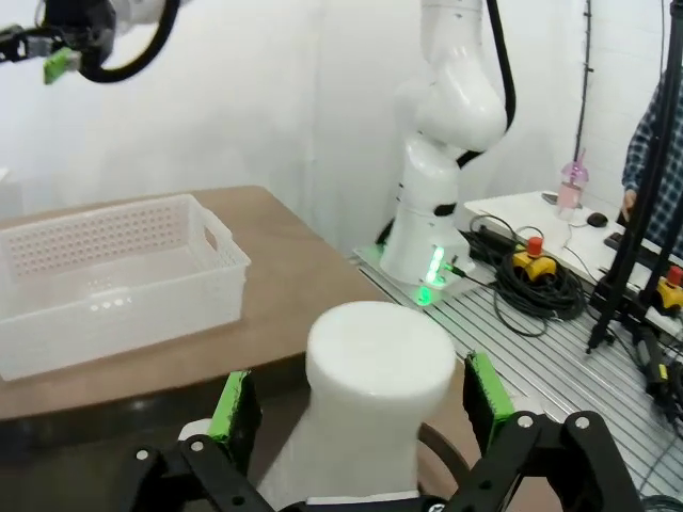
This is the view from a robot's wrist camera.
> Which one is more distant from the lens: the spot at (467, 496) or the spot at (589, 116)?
The spot at (589, 116).
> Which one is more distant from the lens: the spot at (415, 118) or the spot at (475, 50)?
The spot at (415, 118).
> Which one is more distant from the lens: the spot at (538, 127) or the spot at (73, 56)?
The spot at (538, 127).
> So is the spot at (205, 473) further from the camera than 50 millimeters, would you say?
Yes.
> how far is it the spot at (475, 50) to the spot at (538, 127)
Roughly 2362 millimeters.
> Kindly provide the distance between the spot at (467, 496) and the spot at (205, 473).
Roughly 61 millimeters.
